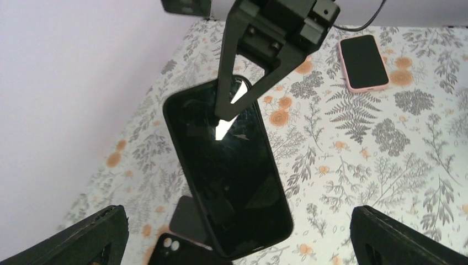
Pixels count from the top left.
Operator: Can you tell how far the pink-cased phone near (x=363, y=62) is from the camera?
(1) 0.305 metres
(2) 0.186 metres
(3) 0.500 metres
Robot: 3
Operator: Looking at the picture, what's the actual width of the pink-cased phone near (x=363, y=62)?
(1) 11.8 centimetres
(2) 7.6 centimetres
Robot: 2
